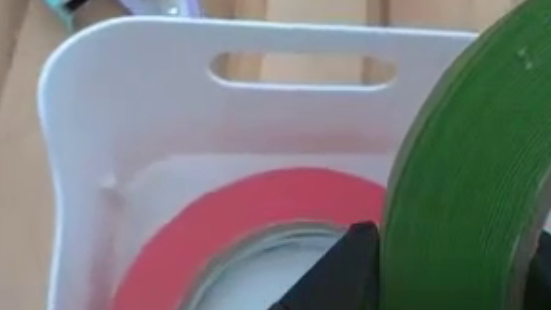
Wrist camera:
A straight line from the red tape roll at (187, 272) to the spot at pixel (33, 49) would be 11.6 cm long.
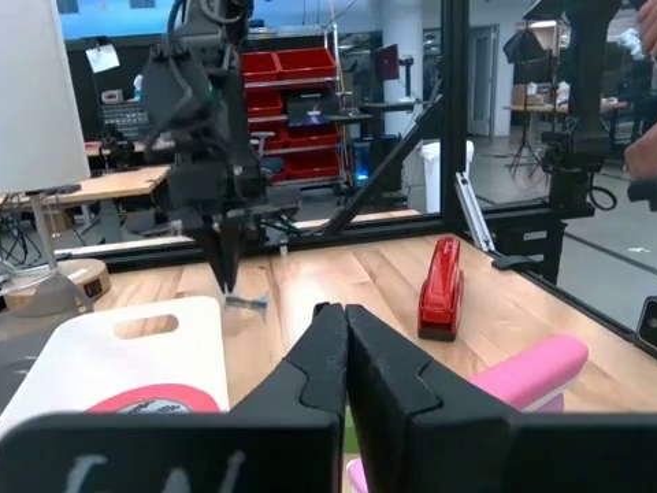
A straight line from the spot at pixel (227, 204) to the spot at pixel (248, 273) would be 25.2 cm long.
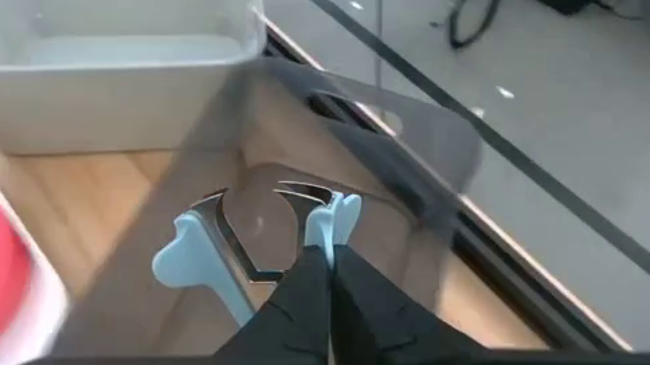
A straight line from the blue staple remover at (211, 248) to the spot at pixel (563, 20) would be 230.8 cm long.
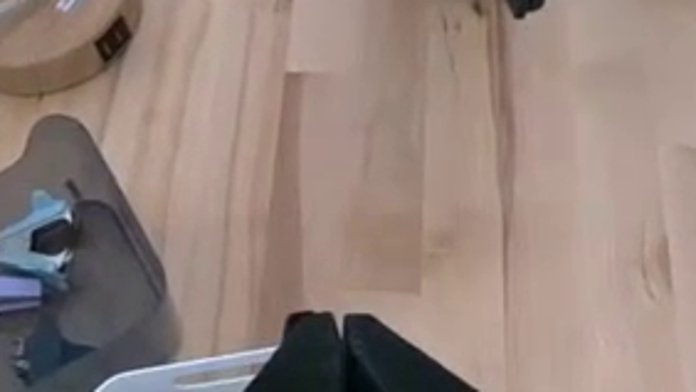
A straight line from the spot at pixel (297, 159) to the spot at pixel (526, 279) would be 15.6 cm long.
